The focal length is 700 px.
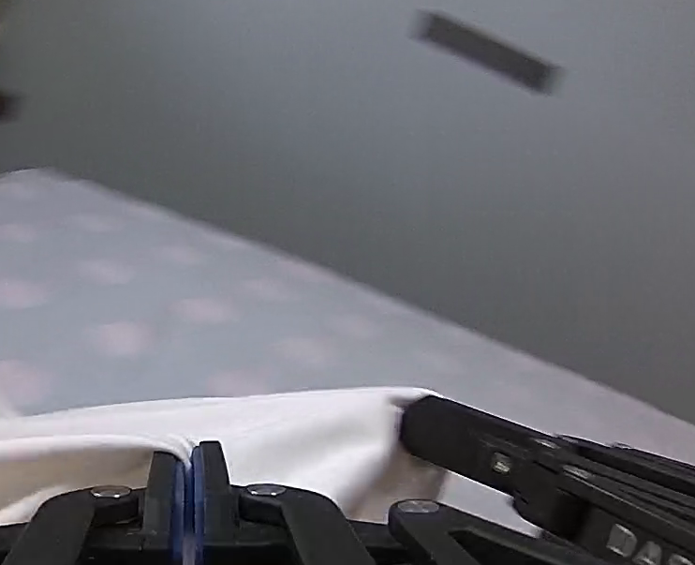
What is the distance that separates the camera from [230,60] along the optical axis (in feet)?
5.58

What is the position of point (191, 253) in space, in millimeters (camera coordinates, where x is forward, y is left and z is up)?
(1077, 246, 47)

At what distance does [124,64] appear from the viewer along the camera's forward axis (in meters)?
1.71

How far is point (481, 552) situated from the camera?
9.0cm

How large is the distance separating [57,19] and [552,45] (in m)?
1.31

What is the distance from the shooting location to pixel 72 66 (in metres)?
1.71

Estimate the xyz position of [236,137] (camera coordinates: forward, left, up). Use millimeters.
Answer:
(1752, 280, 377)

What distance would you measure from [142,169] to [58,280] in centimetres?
103.8

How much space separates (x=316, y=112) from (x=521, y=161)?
1.780ft

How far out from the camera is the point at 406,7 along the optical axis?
1646 mm

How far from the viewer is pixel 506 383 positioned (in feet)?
3.73

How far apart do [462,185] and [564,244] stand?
0.32m

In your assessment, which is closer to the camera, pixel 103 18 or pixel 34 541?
pixel 34 541

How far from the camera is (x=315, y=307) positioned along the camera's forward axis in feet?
3.55

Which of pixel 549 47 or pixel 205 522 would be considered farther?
pixel 549 47

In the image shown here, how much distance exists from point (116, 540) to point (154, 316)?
77.1cm

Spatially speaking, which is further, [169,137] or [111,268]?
[169,137]

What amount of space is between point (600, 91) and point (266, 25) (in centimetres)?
88.0

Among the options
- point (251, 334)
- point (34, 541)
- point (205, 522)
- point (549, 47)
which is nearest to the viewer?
point (34, 541)

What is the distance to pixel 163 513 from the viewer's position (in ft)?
0.33

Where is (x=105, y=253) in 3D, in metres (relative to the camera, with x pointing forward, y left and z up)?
(0.939, 0.341, 0.042)

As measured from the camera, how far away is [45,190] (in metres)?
1.06

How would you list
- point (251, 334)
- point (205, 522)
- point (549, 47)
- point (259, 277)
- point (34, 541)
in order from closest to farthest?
1. point (34, 541)
2. point (205, 522)
3. point (251, 334)
4. point (259, 277)
5. point (549, 47)
